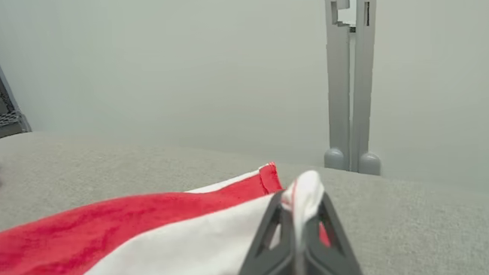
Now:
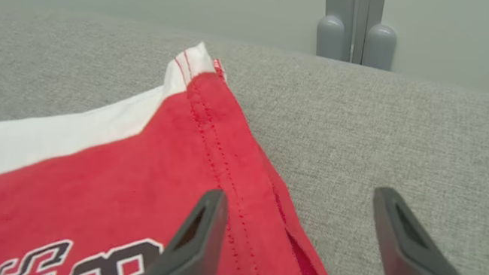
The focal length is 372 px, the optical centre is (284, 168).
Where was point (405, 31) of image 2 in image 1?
[386, 156]
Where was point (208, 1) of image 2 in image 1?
[246, 139]
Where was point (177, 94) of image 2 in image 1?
[255, 176]
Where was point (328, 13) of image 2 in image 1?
[331, 146]
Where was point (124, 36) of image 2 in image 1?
[213, 156]
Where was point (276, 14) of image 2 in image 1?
[295, 147]
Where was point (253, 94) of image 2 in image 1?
[287, 181]
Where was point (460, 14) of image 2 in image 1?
[420, 144]
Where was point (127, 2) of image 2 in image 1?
[187, 141]
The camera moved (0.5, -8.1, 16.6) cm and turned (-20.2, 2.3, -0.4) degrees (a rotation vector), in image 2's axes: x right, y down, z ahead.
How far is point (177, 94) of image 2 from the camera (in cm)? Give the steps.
Same point in image 1: (255, 176)
Lens distortion: small
With the camera's turn undone = (255, 176) rotated by (20.2, -2.3, 0.4) degrees = (238, 40)
Parallax in x = 238 − 177 = 61 px
Pixels from centre = 238 − 284 = -46 px
Depth = (focal length × move right − pixels from centre × move ahead) / parallax = (372 × 0.5 − (-46) × 16.6) / 61 = (186 − (-763.6)) / 61 = 949.6 / 61 = 15.6 cm
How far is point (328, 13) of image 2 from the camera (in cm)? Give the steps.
Same point in image 1: (331, 146)
Lens distortion: small
With the camera's turn undone = (331, 146) rotated by (20.2, -2.3, 0.4) degrees = (320, 6)
Parallax in x = 320 − 328 = -8 px, too small to triangulate
Estimated depth ≈ 49.7 cm
